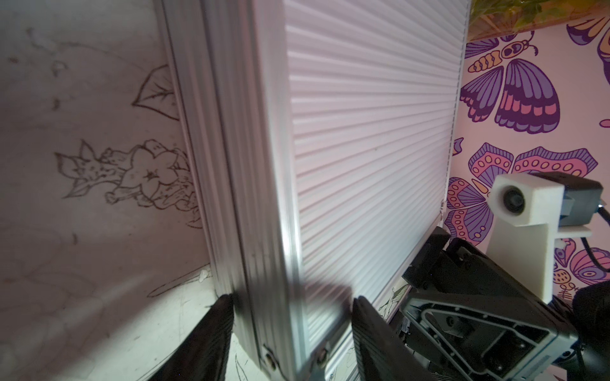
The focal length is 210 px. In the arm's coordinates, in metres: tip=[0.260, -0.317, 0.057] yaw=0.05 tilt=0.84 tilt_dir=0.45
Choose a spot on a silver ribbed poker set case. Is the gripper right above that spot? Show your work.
Silver ribbed poker set case: pixel (316, 88)
Going straight down, the gripper lands at: (295, 307)
Error right in the picture ≈ -0.013 m, after correcting for the viewing angle (in raw pixels, the point is right of the landing spot)
Error up in the picture ≈ 0.081 m
Picture right, in the arm's axes = (cos(yaw), sin(yaw)) = (cos(0.05), sin(0.05)) = (0.999, 0.050)
Picture up, in the arm's axes = (-sin(yaw), cos(yaw)) = (-0.050, 0.999)
Move = error right × picture right + error up × picture up = -0.013 × (0.999, 0.050) + 0.081 × (-0.050, 0.999) = (-0.017, 0.080) m
Target = tip + move = (0.260, -0.317) + (-0.017, 0.080) = (0.243, -0.237) m
Length of the move = √((-0.017)² + 0.080²) = 0.082 m
Lined up (within 0.02 m)? 0.082 ≥ 0.02, so no
